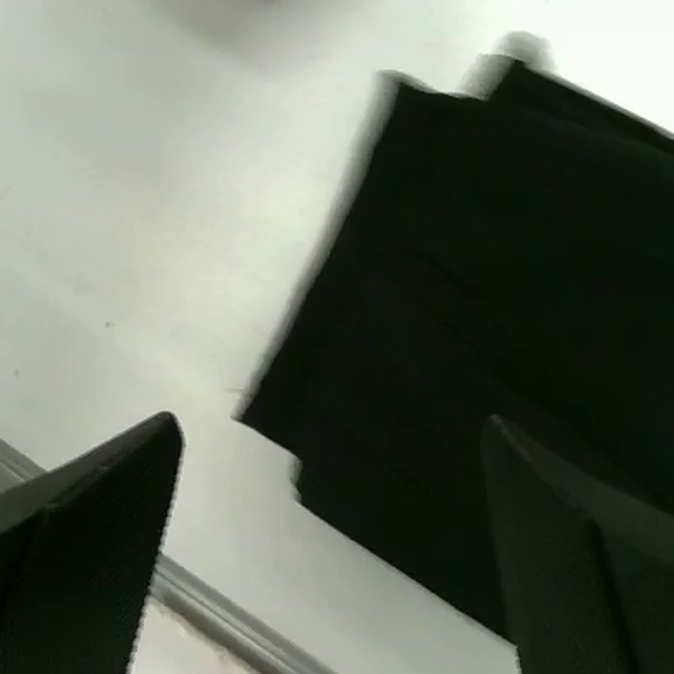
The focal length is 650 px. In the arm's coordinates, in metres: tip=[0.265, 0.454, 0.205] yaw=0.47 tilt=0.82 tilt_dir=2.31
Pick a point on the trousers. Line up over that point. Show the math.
Trousers: at (605, 298)
Going straight down, the gripper lands at: (441, 356)
Offset right in the image ≈ 0.074 m
Offset up in the image ≈ 0.029 m
Image right, in the arm's axes = (cos(yaw), sin(yaw)) = (cos(0.47), sin(0.47)) = (0.892, 0.453)
Image up, in the arm's axes = (-sin(yaw), cos(yaw)) = (-0.453, 0.892)
Move = offset right × image right + offset up × image up = 0.074 × (0.892, 0.453) + 0.029 × (-0.453, 0.892) = (0.053, 0.059) m
Goal = tip + move = (0.265, 0.454) + (0.053, 0.059) = (0.318, 0.513) m
Length of the move = √(0.053² + 0.059²) = 0.079 m
Lined up before the move (within 0.02 m)? 0.079 ≥ 0.02, so no
